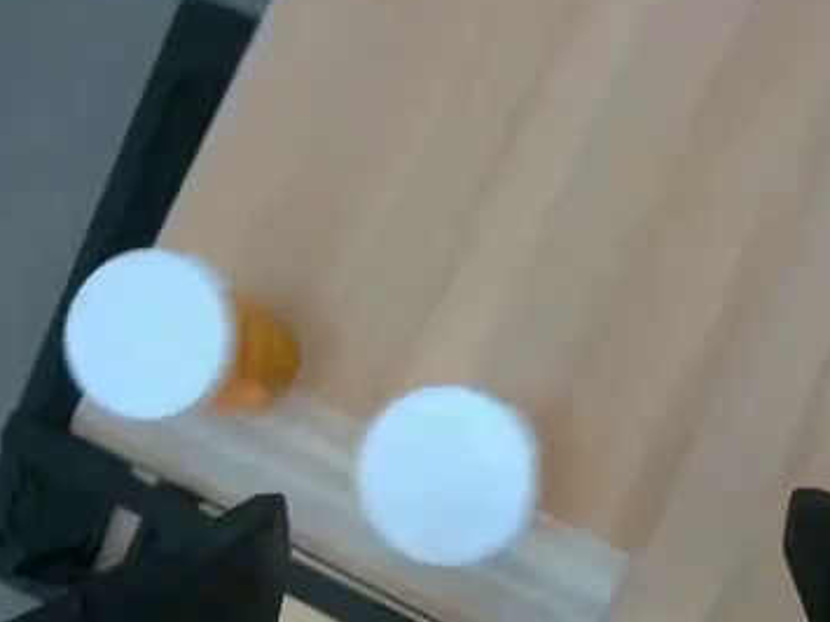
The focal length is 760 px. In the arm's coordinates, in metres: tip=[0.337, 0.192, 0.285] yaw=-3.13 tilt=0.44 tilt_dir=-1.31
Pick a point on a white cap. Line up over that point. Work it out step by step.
White cap: pixel (447, 457)
Where the gripper would land: (553, 486)
Gap right in the picture ≈ -0.025 m
Gap up in the picture ≈ 0.010 m
Picture right, in the arm's axes = (cos(yaw), sin(yaw)) = (cos(-3.13), sin(-3.13)) = (-1.000, -0.012)
Picture up, in the arm's axes = (-sin(yaw), cos(yaw)) = (0.012, -1.000)
Move = gap right × picture right + gap up × picture up = -0.025 × (-1.000, -0.012) + 0.010 × (0.012, -1.000) = (0.025, -0.010) m
Goal = tip + move = (0.337, 0.192) + (0.025, -0.010) = (0.362, 0.182) m
Distance to move = √(0.025² + (-0.010)²) = 0.027 m
Lined up to begin with (within 0.02 m)? 0.027 ≥ 0.02, so no
